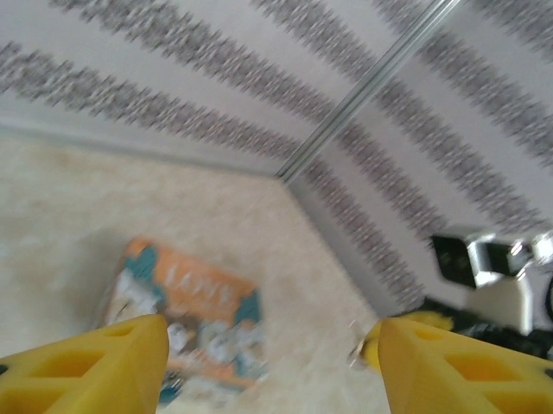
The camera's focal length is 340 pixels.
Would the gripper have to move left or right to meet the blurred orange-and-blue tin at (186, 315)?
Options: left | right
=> left
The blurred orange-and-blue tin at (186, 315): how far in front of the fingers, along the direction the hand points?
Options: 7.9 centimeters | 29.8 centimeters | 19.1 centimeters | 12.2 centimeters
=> 19.1 centimeters
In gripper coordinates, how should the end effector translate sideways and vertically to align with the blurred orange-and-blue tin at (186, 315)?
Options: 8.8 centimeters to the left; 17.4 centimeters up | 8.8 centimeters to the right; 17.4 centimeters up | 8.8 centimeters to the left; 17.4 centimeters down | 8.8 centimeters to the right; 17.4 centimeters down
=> 8.8 centimeters to the left; 17.4 centimeters down
